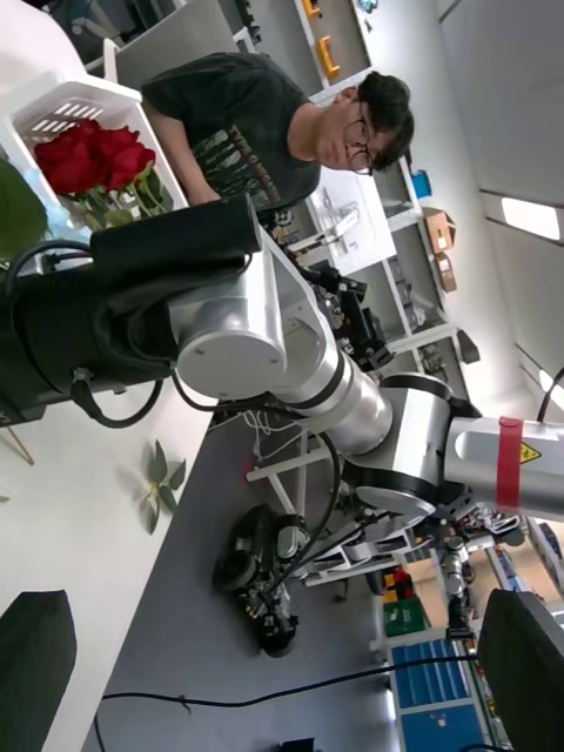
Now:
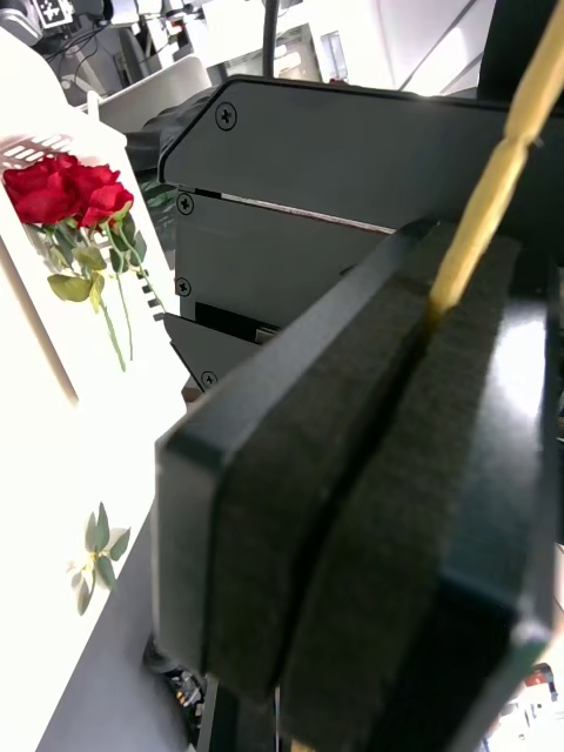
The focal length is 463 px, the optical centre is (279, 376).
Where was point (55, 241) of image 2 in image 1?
[89, 207]
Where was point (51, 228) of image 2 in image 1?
[83, 196]
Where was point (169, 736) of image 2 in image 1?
[243, 642]
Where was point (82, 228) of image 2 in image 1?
[111, 191]
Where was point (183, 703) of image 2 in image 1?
[252, 615]
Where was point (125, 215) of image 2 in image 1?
[149, 173]
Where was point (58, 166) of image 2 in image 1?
[81, 134]
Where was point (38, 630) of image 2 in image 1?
[117, 544]
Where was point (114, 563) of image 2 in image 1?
[174, 492]
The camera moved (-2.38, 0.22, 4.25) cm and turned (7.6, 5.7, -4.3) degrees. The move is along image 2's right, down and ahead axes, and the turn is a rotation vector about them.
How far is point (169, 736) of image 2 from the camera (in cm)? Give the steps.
Same point in image 1: (243, 642)
Lens distortion: too large to triangulate
Depth ~ 189.7 cm
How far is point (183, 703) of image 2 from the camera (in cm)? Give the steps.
Same point in image 1: (252, 615)
Lens distortion: too large to triangulate
Depth ~ 197.5 cm
